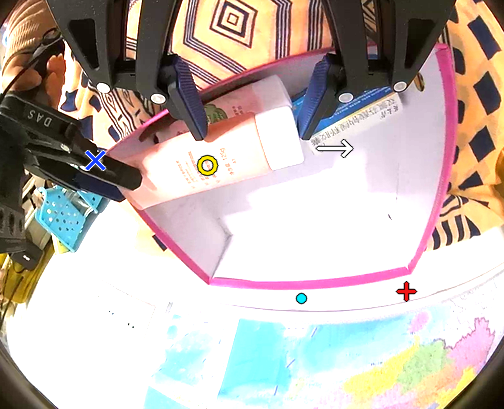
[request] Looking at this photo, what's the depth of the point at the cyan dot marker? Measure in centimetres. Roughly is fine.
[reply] 27 cm.
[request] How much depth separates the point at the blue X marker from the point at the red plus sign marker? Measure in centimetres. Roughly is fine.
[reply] 10 cm.
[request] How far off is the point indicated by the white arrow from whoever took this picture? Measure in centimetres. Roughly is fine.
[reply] 20 cm.
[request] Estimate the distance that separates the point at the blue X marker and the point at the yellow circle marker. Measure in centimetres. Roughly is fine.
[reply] 8 cm.
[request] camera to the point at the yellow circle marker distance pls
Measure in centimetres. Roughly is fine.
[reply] 13 cm.
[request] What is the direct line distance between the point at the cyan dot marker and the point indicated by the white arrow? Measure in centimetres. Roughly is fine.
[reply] 22 cm.
